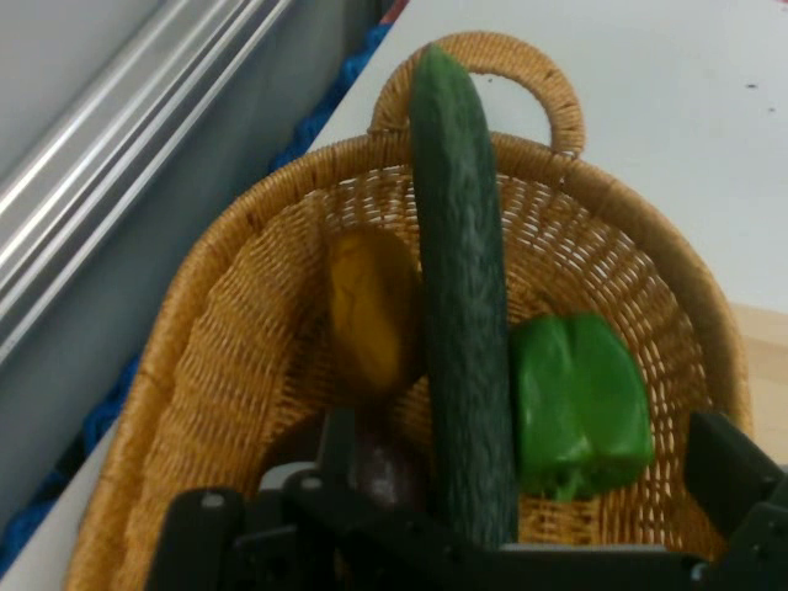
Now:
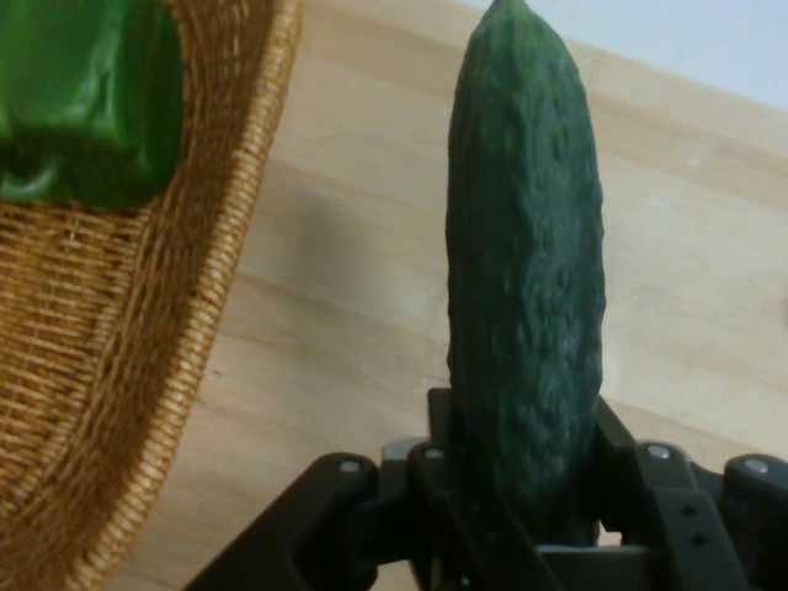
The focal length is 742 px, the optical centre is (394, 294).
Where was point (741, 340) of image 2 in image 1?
out of view
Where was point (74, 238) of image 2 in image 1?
[548, 521]
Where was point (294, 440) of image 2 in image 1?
out of view
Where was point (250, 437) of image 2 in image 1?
out of view
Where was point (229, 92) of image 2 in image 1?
[663, 401]
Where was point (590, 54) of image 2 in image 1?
out of view
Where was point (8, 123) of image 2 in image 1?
[583, 448]
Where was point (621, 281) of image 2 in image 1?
out of view
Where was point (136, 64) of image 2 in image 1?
[638, 396]
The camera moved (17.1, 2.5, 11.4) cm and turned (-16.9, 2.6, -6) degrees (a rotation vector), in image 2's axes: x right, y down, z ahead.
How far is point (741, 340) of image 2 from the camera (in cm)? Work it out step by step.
Same point in image 1: out of view, so can't triangulate
Depth by eye ≈ 29.5 cm
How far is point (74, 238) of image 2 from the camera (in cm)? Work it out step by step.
Same point in image 1: (548, 521)
Lens distortion: small
Without the rotation = (548, 521) rotated by (16.9, -2.6, 6) degrees = (495, 307)
Parallax in x = 495 - 74 = 421 px
Pixels from centre = 495 - 394 = 101 px
Depth = (focal length * move right - pixels from centre * move ahead) / parallax = (742 * 17.1 - 101 * 11.4) / 421 = (12688.2 - 1151.4) / 421 = 11536.8 / 421 = 27.4 cm
